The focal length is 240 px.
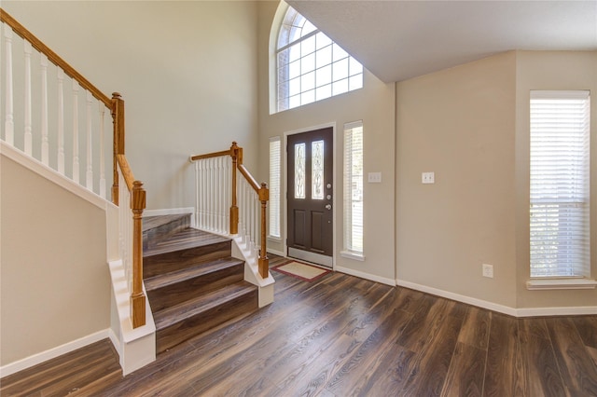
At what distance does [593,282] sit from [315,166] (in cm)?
309

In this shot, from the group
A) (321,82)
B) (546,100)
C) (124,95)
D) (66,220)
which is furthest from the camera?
(321,82)

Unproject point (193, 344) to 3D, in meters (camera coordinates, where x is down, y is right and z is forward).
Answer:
(1.11, -0.80, 1.86)

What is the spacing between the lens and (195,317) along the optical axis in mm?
1934

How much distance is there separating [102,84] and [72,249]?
199cm

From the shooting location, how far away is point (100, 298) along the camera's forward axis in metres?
1.90

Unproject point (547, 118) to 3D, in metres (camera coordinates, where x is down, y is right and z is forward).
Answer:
(-0.75, 2.33, 2.29)

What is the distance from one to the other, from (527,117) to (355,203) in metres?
1.87

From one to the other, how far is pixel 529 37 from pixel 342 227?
2557 mm

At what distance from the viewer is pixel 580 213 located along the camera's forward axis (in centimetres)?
230

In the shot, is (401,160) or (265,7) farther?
(265,7)

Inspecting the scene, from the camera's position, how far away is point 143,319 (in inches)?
65.6

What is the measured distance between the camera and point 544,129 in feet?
7.55

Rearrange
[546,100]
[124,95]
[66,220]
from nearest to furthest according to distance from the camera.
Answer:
[66,220] < [546,100] < [124,95]

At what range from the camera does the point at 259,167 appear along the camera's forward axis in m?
4.43

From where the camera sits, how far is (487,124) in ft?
7.77

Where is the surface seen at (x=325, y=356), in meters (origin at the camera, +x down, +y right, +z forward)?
(1.12, 0.19, 1.73)

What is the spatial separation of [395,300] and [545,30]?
8.71 ft

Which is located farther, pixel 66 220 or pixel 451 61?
pixel 451 61

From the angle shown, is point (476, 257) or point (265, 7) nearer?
point (476, 257)

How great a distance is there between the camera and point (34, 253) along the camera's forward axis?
1.64m

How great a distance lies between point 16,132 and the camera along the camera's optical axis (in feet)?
7.35

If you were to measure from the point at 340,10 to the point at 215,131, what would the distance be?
2.63 meters
